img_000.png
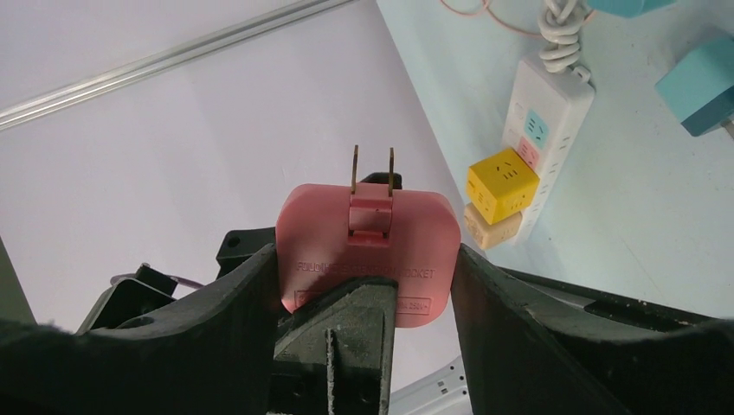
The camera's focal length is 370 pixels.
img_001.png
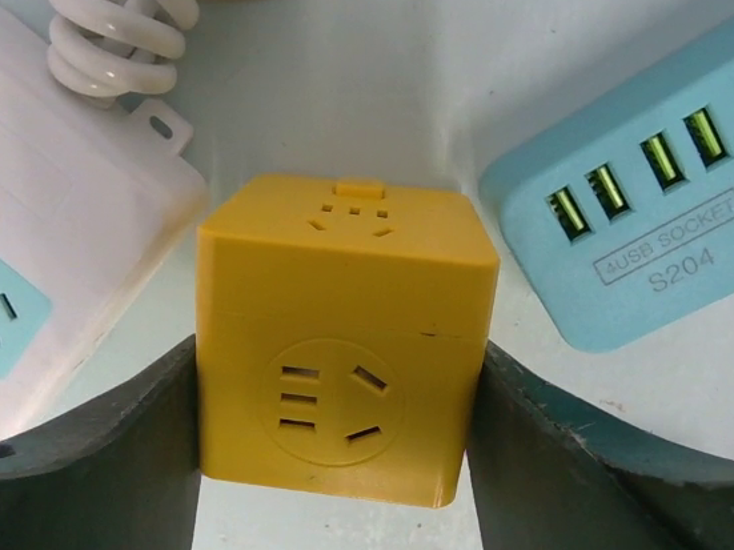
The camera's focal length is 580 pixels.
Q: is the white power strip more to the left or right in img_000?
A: right
